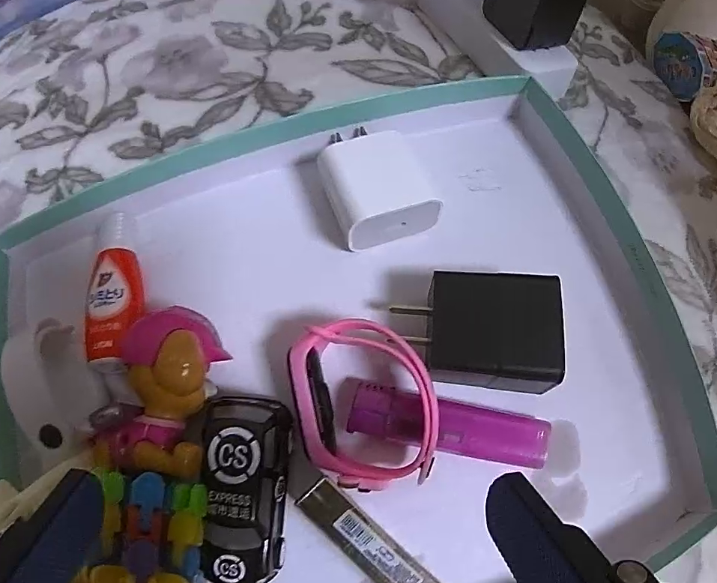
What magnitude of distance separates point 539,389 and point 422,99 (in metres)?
0.142

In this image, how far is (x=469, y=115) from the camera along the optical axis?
0.226 m

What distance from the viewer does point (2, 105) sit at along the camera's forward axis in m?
0.239

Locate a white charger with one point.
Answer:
(379, 192)

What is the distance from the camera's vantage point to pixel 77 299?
0.623ft

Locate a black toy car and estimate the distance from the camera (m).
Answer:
(246, 493), 0.135 m

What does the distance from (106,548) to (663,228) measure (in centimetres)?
29.1

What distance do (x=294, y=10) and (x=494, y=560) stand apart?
13.01 inches

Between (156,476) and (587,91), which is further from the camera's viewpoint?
(587,91)

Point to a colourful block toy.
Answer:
(148, 537)

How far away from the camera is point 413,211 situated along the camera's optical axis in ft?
0.606

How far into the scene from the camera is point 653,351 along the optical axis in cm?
17.8

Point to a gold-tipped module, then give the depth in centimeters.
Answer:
(387,560), 13.4 centimeters

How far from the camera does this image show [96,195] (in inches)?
7.35

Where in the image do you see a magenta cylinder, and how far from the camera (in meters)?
(449, 422), 0.163 meters

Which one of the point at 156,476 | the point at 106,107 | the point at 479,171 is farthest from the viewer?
the point at 106,107

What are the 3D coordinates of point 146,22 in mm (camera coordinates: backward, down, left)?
(-277, -208, 148)

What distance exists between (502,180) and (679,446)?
0.499 ft

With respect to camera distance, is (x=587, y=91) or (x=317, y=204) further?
(x=587, y=91)

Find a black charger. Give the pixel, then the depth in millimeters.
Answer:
(495,327), 159 millimeters

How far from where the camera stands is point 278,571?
143mm

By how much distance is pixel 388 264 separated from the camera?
19.8cm

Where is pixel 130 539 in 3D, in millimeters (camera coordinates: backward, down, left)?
(-105, 71, 63)
